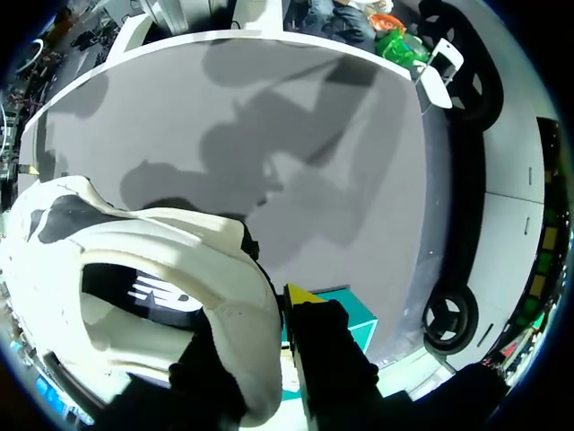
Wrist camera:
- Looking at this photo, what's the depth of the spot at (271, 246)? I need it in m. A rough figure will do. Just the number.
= 0.39
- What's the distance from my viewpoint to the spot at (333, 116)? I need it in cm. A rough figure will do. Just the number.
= 37
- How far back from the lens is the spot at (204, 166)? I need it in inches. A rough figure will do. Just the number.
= 13
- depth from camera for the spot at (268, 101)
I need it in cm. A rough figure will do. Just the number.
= 34
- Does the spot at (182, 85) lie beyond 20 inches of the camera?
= Nope.
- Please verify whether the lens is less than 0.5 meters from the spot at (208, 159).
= Yep.
